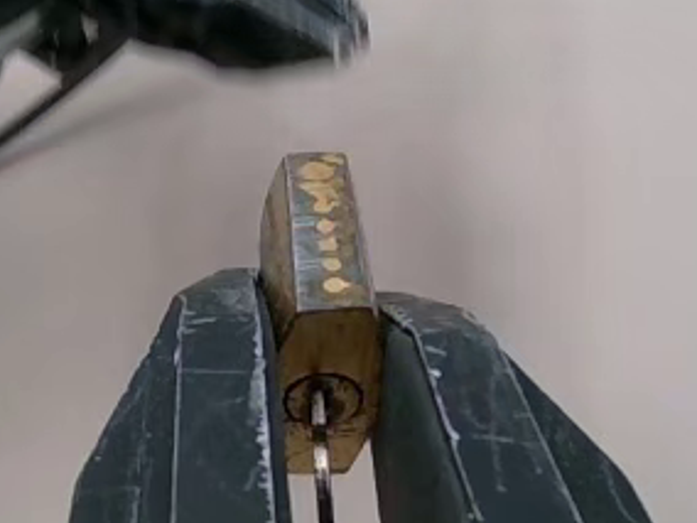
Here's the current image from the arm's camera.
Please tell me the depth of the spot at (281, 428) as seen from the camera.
Approx. 7.0 cm
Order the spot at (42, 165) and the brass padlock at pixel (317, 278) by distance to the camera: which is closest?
The brass padlock at pixel (317, 278)
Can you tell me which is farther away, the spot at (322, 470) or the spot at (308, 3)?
The spot at (308, 3)
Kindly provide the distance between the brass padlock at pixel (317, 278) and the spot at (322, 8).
Approx. 8.3 cm
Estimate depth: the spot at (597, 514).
Approx. 6.8 cm
